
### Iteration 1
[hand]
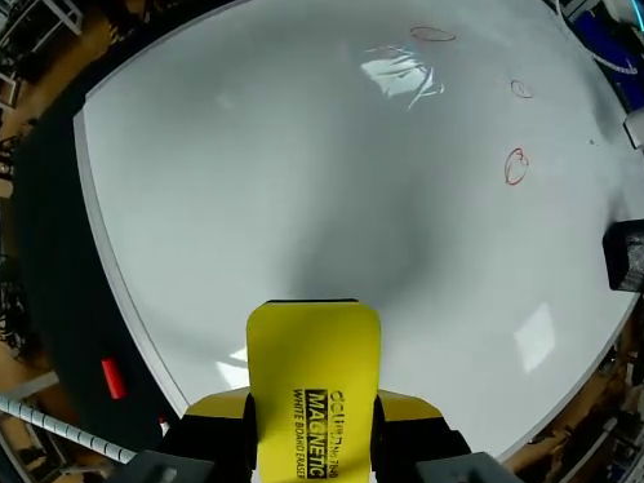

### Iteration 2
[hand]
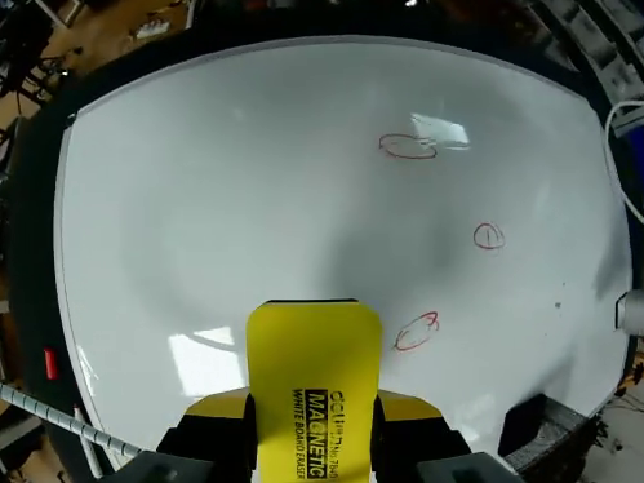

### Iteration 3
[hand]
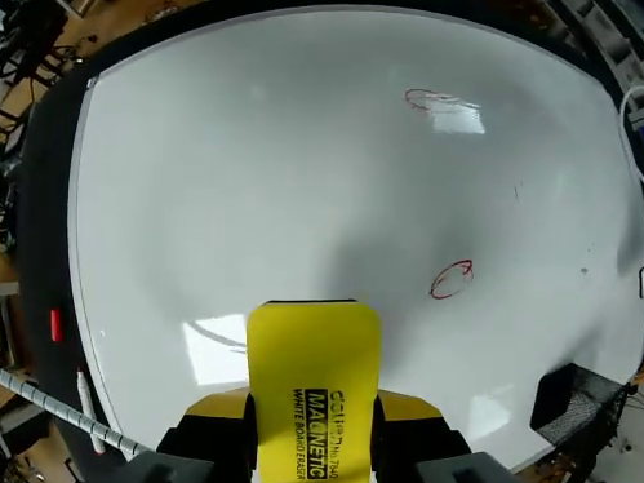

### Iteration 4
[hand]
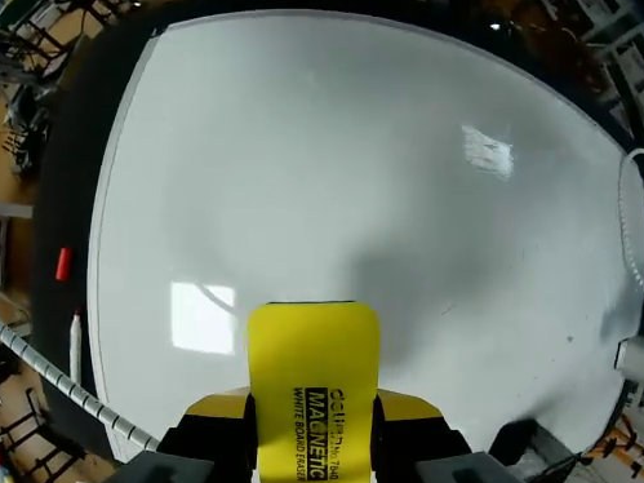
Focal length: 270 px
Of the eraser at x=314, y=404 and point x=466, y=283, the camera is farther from point x=466, y=283.
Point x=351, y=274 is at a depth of 21.4 centimeters.
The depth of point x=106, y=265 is 20.8 centimeters.
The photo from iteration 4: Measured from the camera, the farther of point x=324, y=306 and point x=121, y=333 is point x=121, y=333.
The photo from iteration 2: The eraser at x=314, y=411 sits 7.9 centimeters from the camera.
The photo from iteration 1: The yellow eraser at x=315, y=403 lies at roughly 7.9 centimeters from the camera.
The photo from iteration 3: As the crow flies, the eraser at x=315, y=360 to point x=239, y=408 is 3.0 centimeters.
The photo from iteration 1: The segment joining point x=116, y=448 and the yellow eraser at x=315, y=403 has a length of 28.1 centimeters.
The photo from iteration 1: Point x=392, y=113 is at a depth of 19.7 centimeters.
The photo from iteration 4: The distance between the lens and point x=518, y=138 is 22.5 centimeters.
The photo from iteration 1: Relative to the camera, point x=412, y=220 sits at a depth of 18.9 centimeters.
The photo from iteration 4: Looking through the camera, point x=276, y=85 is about 22.1 centimeters away.
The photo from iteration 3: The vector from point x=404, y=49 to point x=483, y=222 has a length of 18.7 centimeters.
